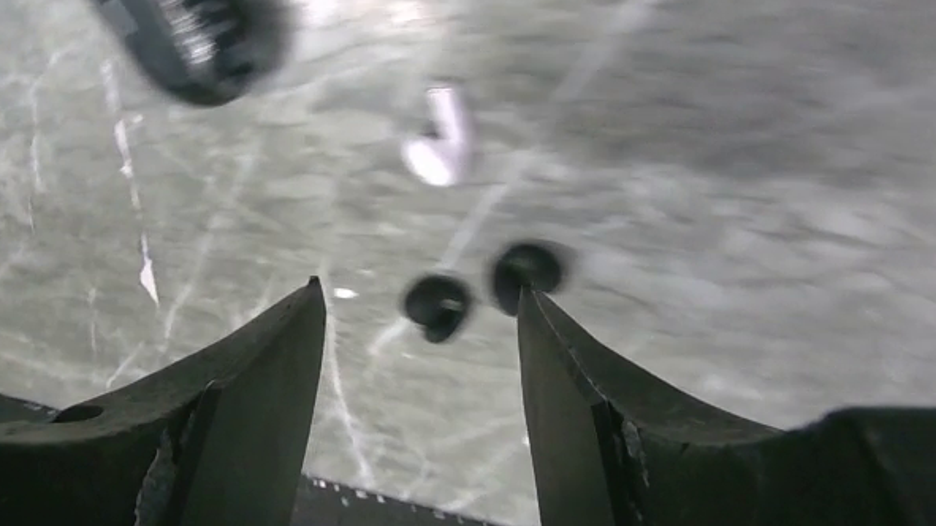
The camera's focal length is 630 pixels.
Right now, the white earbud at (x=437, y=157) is 6.5cm from the gripper tips.
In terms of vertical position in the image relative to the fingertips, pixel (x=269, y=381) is further down.
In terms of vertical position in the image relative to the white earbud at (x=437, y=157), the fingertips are further down.
